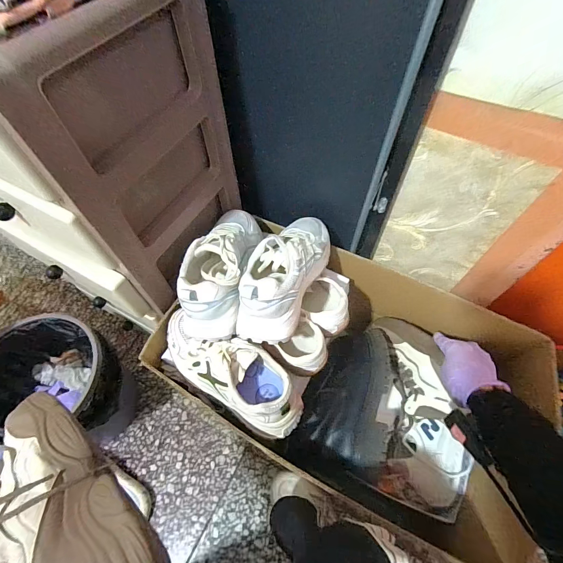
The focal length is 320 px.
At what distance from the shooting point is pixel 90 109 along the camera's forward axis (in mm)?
315

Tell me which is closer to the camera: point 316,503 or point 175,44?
point 175,44

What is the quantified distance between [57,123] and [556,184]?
0.529 m

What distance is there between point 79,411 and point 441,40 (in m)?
0.698

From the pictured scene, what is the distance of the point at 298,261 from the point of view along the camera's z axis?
45.2 cm

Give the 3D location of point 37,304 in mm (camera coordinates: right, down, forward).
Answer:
(-714, 67, 944)

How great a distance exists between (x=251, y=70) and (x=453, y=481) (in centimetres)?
76.0

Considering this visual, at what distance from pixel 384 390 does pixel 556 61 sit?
1.533ft

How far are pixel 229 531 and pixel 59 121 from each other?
748 mm

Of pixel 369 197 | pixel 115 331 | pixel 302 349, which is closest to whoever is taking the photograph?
pixel 369 197

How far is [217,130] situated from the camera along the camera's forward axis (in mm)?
487

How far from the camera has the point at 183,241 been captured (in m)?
0.526

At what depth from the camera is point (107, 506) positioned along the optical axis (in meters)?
0.278

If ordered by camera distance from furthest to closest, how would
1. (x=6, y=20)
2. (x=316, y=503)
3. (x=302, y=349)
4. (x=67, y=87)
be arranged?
(x=316, y=503), (x=302, y=349), (x=67, y=87), (x=6, y=20)

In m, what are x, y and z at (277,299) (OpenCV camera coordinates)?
(-0.005, 0.023, 0.415)

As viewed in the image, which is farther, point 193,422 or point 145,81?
point 193,422

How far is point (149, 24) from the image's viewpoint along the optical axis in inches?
13.63

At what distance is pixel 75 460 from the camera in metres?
0.319

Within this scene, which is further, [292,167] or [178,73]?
[292,167]

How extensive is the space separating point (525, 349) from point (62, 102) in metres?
0.687

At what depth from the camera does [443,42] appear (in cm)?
32.0

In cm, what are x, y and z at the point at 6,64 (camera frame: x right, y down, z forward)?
(-20.4, -16.1, 23.9)

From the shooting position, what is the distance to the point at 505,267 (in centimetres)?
50.5
